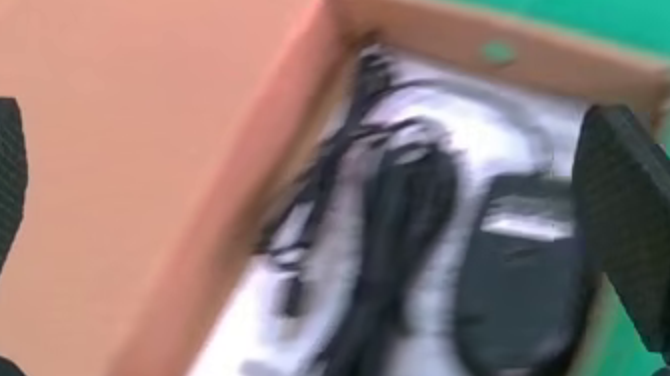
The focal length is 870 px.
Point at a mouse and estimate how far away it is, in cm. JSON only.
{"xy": [523, 285], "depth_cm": 35.0}
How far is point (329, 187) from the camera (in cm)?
43.1
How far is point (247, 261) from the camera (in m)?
0.43
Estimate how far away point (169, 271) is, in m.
0.39
